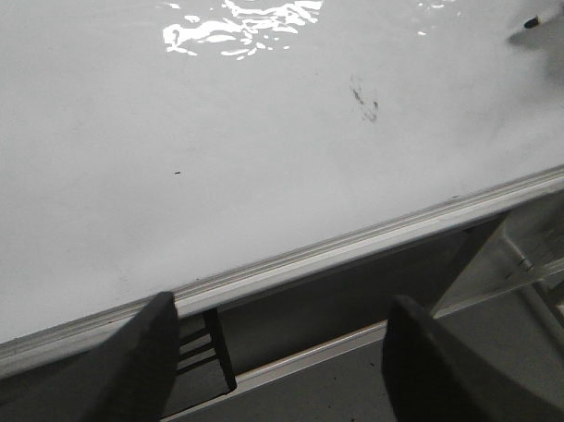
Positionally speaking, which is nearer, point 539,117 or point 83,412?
point 83,412

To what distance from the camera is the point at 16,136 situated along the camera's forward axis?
0.215m

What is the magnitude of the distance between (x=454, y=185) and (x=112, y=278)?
0.725 feet

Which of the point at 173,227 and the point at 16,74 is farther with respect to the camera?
the point at 173,227

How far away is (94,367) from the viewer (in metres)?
0.078

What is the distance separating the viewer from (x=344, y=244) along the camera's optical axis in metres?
0.293

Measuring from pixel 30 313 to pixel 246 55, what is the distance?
178 mm

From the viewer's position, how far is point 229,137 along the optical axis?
0.246m

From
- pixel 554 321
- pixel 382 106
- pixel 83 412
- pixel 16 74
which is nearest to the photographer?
pixel 83 412

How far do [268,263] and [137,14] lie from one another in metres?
0.155

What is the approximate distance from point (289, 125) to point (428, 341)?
182 millimetres

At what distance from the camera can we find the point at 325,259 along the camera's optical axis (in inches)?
11.47

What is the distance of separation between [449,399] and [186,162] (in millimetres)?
192

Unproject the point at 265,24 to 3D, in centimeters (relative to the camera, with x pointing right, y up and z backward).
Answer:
(-0.8, 9.6, -23.3)

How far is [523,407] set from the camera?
71 millimetres

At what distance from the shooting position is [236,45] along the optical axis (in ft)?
0.762

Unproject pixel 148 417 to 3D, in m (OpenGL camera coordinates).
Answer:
(-0.027, -0.041, -0.094)

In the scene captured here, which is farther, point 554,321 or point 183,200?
point 554,321

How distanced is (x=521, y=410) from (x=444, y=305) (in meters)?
0.641

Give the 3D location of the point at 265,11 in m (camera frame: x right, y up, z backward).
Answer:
(-0.008, 0.102, -0.231)

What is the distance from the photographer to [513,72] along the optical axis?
286 millimetres

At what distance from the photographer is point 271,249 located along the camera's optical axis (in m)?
0.281

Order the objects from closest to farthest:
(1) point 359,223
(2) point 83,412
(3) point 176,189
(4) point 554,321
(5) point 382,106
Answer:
(2) point 83,412, (3) point 176,189, (5) point 382,106, (1) point 359,223, (4) point 554,321
